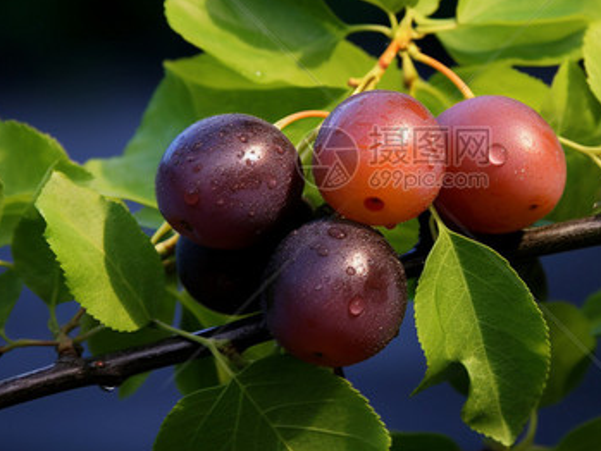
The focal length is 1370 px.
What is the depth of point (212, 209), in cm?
32.9
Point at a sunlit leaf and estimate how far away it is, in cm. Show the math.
Location: (481, 333)
Edge pixels: (441, 224), (515, 436)
Apparent size = sqrt((515 - 441)^2 + (436 - 224)^2) = 225 px
Physical size ≈ 5.3 cm
Depth = focal length * physical size / apparent size = 1370 * 5.3 / 225 = 32.3 cm
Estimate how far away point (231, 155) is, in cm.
33.1
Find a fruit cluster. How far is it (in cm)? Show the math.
Location: (360, 190)
Edge pixels: (178, 255), (560, 148)
Apparent size = sqrt((560 - 178)^2 + (255 - 148)^2) = 397 px
Physical size ≈ 9.6 cm
Depth = focal length * physical size / apparent size = 1370 * 9.6 / 397 = 33.1 cm
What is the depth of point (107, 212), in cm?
34.2
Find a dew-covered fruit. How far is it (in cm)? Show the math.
Location: (228, 181)
Edge pixels: (157, 203), (297, 159)
Apparent size = sqrt((297 - 157)^2 + (203 - 159)^2) = 147 px
Physical size ≈ 3.5 cm
Depth = focal length * physical size / apparent size = 1370 * 3.5 / 147 = 32.6 cm
